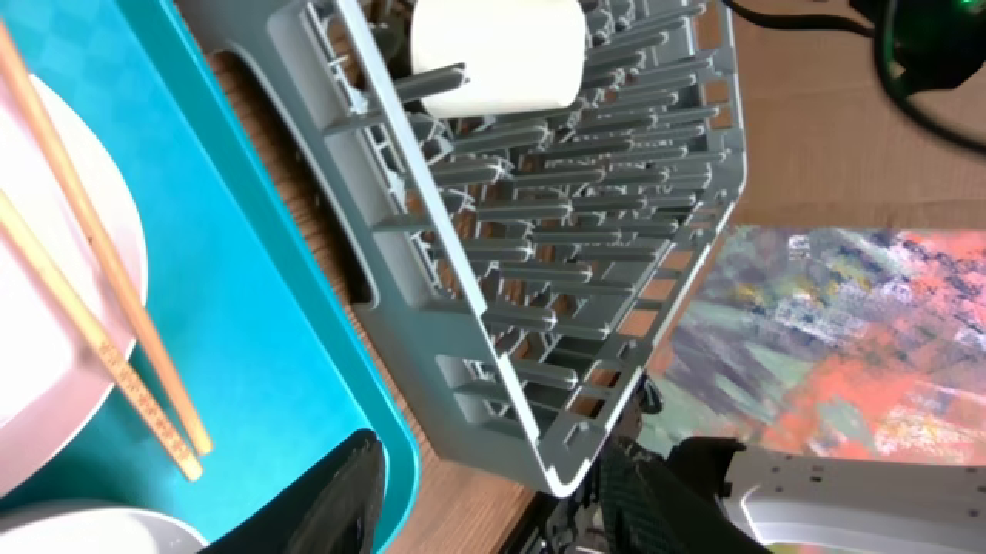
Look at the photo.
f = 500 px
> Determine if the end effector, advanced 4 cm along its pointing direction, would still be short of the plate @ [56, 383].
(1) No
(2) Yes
2
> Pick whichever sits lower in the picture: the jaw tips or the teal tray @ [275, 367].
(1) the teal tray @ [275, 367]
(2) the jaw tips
2
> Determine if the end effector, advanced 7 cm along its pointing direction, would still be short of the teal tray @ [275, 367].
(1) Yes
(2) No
1
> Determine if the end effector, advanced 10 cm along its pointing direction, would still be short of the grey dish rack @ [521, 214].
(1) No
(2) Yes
2
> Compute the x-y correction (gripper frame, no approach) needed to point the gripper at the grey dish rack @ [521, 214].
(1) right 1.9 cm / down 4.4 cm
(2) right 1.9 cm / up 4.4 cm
1
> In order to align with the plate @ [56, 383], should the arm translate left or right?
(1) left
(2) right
1
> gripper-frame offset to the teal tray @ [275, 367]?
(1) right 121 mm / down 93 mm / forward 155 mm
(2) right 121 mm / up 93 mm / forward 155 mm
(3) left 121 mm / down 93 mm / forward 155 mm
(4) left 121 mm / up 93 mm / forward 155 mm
3
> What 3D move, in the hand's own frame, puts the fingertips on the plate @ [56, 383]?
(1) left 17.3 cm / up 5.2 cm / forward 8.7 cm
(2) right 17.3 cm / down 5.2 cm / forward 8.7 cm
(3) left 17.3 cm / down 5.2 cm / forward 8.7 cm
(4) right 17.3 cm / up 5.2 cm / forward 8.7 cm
3
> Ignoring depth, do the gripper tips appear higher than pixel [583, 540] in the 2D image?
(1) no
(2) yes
2
